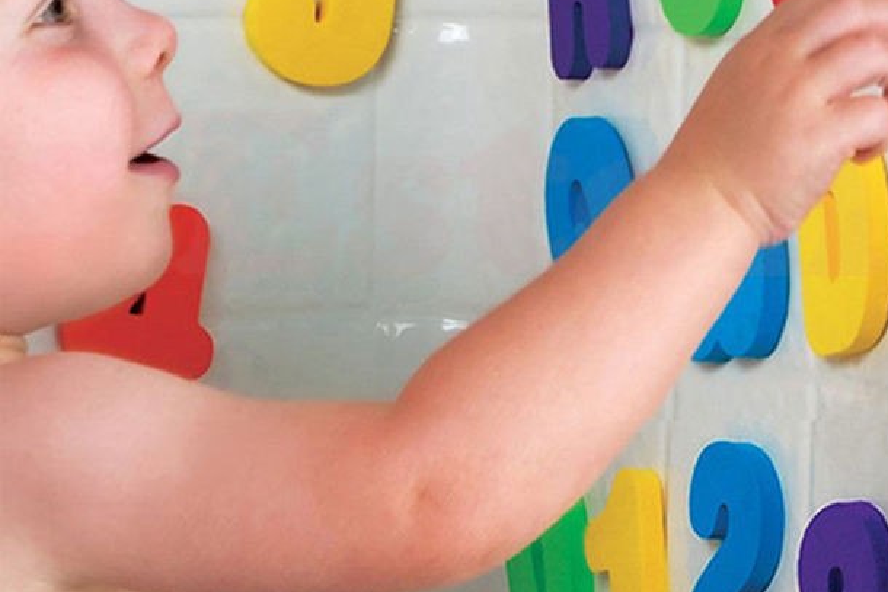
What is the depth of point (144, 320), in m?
1.624
